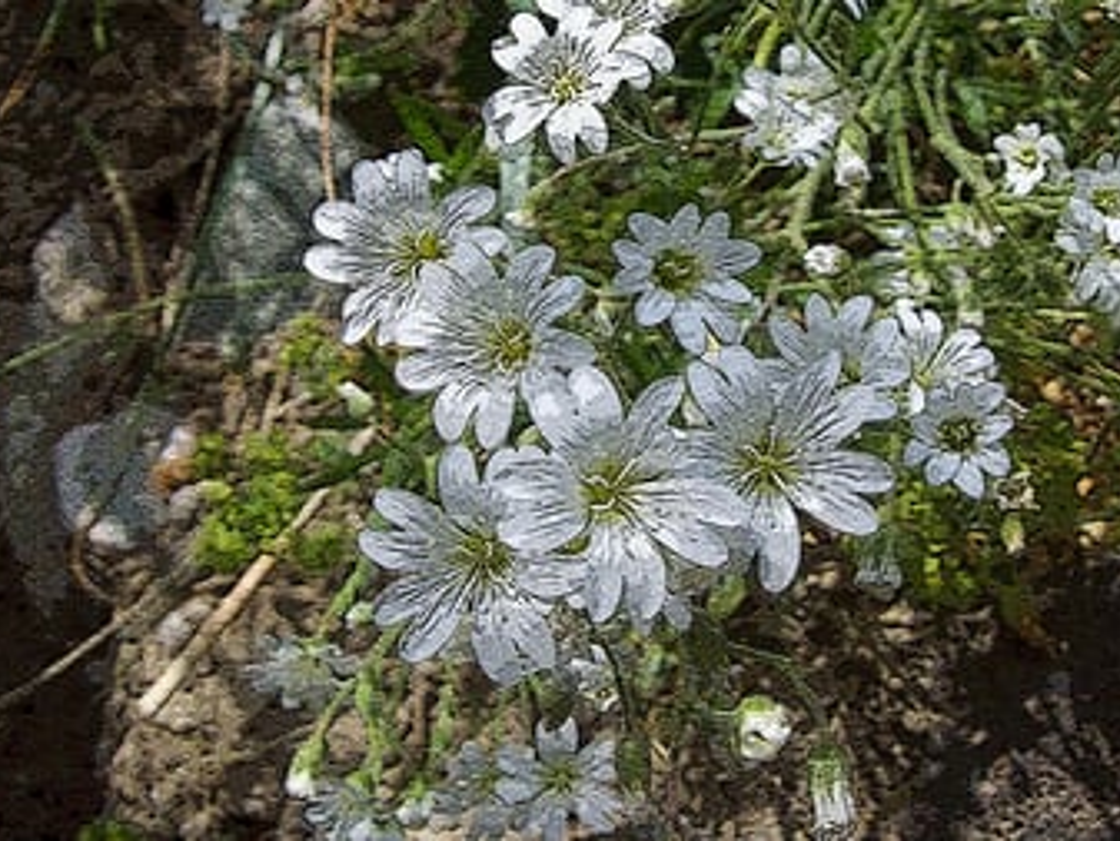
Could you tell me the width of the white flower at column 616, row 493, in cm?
2.1
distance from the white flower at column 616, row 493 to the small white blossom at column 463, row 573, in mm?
18
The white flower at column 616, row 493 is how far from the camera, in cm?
29.5
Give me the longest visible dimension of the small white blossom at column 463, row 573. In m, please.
0.021
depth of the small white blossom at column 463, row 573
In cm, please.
30.4
